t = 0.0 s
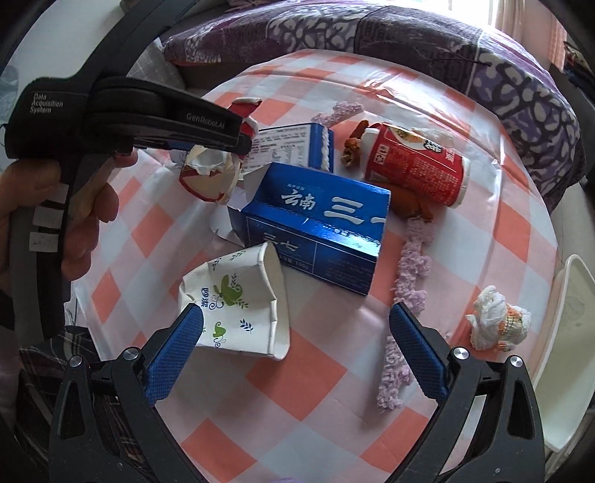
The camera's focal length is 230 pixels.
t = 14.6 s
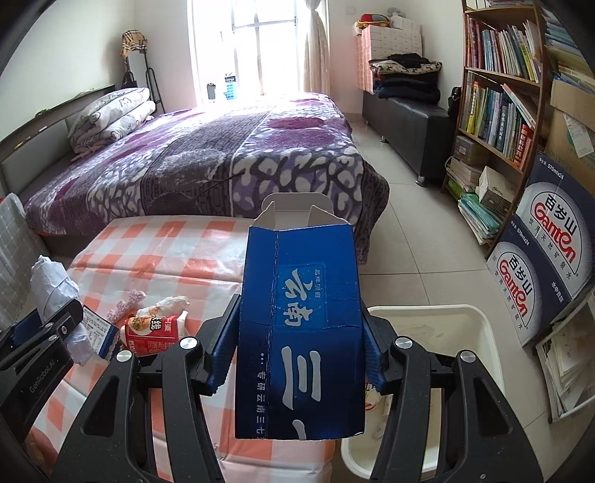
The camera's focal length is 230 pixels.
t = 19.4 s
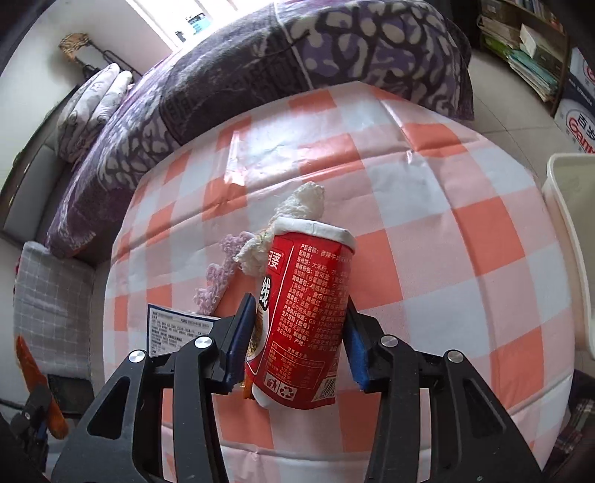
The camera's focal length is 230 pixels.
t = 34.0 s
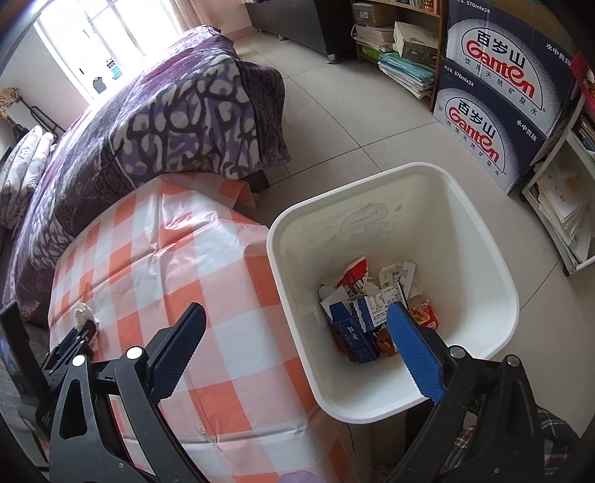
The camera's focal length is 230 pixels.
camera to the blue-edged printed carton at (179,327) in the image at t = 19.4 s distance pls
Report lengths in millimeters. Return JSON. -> {"answer_mm": 171}
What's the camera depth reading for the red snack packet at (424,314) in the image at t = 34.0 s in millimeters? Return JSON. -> {"answer_mm": 328}
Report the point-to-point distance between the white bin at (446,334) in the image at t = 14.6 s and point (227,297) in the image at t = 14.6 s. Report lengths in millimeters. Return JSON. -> {"answer_mm": 356}
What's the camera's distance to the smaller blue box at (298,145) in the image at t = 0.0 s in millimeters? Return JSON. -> {"answer_mm": 209}
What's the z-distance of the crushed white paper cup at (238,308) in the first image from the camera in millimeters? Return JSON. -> {"answer_mm": 150}
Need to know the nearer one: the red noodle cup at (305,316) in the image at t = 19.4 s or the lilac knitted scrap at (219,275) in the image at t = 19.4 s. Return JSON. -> {"answer": "red noodle cup"}
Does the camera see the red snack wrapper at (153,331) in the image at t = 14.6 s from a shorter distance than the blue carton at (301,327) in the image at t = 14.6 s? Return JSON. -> {"answer": false}
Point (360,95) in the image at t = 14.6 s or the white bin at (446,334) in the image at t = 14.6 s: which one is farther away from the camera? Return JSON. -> {"answer": "point (360,95) in the image at t = 14.6 s"}
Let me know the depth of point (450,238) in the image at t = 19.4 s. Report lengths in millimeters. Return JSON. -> {"answer_mm": 141}
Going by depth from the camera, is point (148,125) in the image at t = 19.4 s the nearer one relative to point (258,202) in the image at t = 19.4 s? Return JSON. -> {"answer": false}
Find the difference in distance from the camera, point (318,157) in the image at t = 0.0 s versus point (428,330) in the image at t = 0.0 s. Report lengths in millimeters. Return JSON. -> {"answer_mm": 121}
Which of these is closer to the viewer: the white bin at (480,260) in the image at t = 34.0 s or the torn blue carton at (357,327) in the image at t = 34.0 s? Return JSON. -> {"answer": "white bin"}
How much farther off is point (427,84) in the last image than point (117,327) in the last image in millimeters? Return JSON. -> {"answer_mm": 275}
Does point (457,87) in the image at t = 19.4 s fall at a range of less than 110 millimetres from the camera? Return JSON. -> {"answer": false}
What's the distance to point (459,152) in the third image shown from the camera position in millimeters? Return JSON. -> {"answer_mm": 164}
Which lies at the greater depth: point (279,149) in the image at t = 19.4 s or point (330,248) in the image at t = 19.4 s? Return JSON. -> {"answer": "point (279,149) in the image at t = 19.4 s"}
